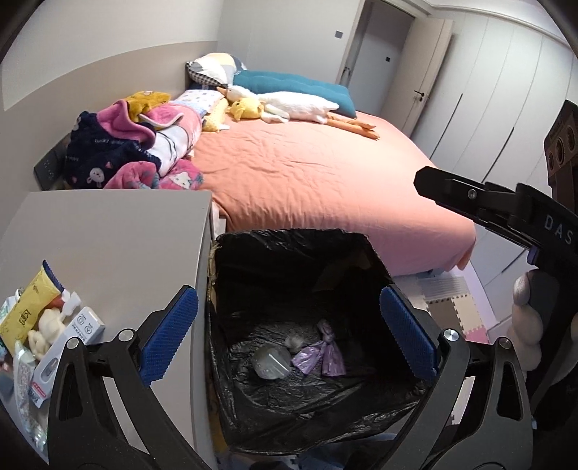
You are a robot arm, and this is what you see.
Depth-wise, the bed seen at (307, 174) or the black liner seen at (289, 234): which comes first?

the black liner

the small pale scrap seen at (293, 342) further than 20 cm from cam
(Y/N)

Y

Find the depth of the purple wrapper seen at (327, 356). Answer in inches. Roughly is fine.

18 in

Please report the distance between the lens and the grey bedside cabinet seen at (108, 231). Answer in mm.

240 mm

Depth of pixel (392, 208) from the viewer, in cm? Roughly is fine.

92 cm

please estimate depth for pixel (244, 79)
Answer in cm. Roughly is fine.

145 cm

